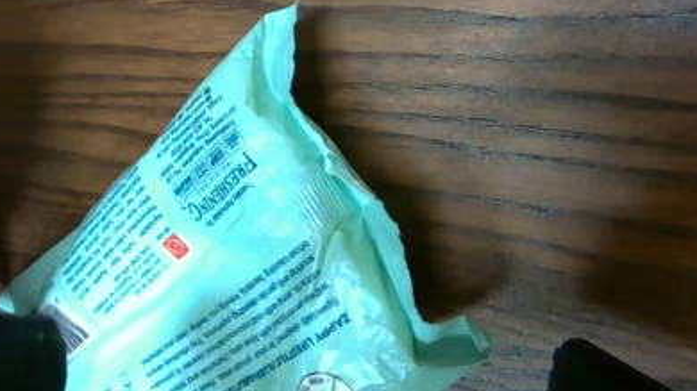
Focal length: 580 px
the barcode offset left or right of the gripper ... Left: 6.5 cm.
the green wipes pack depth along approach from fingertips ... 2.6 cm.
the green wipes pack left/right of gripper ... Left.
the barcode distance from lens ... 14.7 cm.
